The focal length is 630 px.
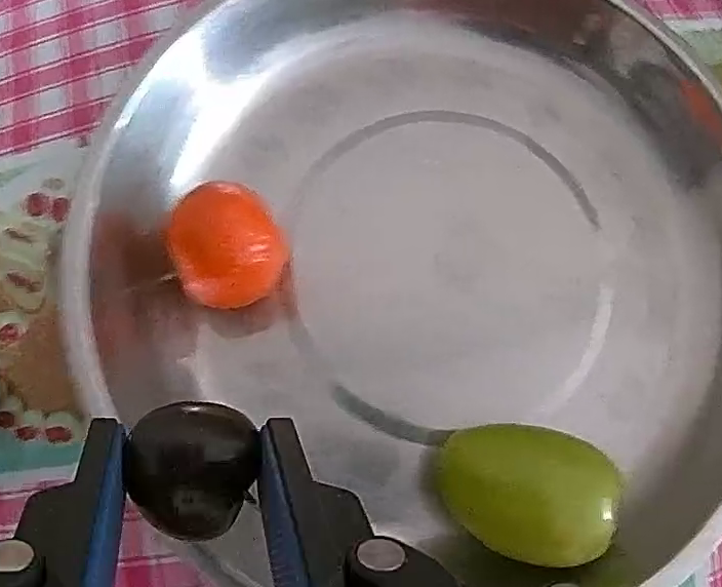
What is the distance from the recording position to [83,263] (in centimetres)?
16.3

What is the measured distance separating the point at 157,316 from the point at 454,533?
111 mm

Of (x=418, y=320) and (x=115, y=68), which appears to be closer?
(x=418, y=320)

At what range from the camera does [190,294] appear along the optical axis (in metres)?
0.174

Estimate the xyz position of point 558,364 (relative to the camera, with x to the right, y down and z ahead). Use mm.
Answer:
(64, 22, 193)

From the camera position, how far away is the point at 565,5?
0.206 metres

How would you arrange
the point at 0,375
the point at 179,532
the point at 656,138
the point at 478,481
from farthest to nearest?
1. the point at 656,138
2. the point at 0,375
3. the point at 478,481
4. the point at 179,532

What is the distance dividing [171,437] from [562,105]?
0.595ft

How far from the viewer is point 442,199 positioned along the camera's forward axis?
0.680 feet

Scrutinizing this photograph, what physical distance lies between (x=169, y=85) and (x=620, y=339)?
0.168 metres

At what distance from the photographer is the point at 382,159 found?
21.0 centimetres

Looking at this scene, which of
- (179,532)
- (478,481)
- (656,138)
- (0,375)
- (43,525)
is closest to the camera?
(43,525)

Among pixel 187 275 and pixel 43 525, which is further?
pixel 187 275

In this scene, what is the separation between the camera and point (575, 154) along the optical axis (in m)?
0.213

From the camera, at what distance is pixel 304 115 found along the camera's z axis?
212 millimetres

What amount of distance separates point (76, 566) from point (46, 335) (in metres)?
0.137

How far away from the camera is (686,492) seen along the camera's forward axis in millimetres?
164

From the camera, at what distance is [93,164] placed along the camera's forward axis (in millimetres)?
172

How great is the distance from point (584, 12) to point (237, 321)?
6.50 inches

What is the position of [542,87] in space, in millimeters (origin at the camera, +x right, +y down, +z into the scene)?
(70, -73, 218)

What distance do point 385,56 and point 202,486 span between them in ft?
0.555

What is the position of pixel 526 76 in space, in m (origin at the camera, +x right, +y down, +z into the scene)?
(0.065, -0.078, 0.219)

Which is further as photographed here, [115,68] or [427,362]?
[115,68]
